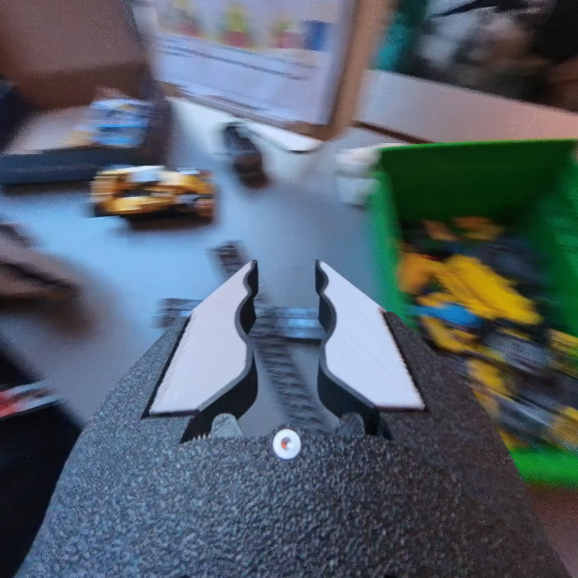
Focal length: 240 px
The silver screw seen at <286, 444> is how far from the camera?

About 54 mm.

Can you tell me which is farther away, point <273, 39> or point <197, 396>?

Point <273, 39> lies farther out.

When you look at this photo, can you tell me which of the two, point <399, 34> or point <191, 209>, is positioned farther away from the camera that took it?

Point <399, 34> is the farther one.

